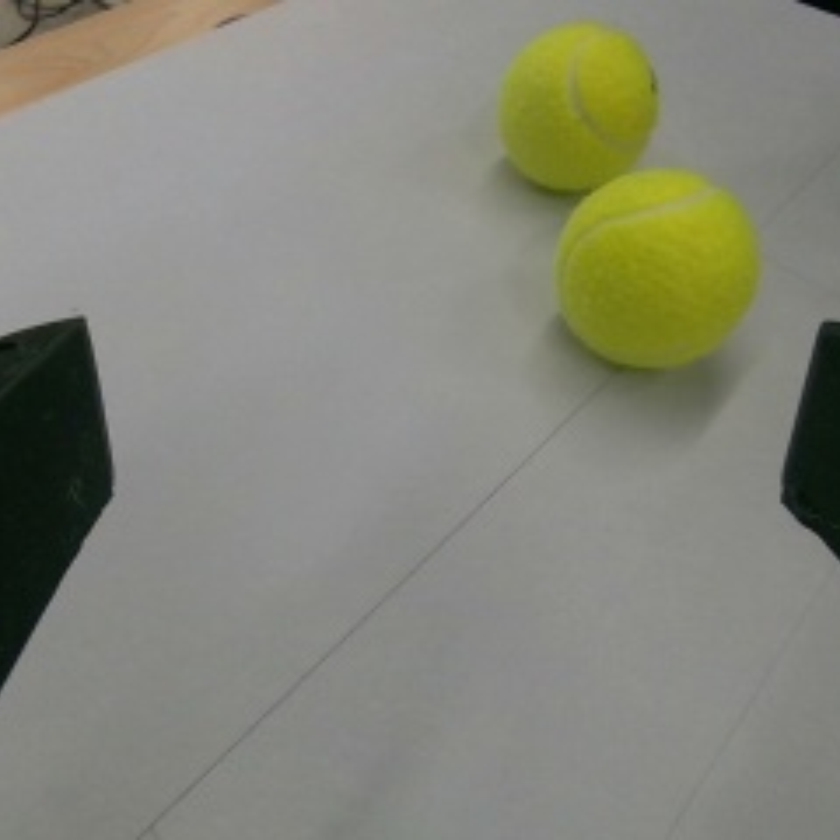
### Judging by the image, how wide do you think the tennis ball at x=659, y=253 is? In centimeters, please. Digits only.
6.2

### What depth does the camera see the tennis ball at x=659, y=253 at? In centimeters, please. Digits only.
23.0

